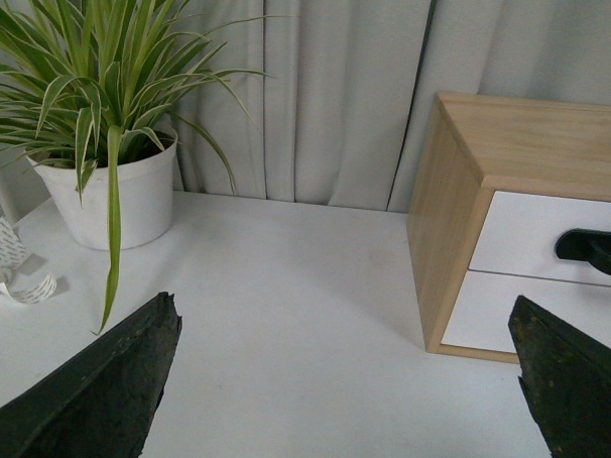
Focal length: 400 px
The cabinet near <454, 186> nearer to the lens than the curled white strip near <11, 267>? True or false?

true

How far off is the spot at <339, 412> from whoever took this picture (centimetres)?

Approximately 37.0 cm.

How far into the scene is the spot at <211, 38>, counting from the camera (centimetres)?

53.1 cm, roughly.

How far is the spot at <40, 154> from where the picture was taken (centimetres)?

Its depth is about 47.7 cm.

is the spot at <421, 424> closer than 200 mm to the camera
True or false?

false

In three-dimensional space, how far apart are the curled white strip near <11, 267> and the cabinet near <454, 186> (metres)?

I'd say 0.536 m.

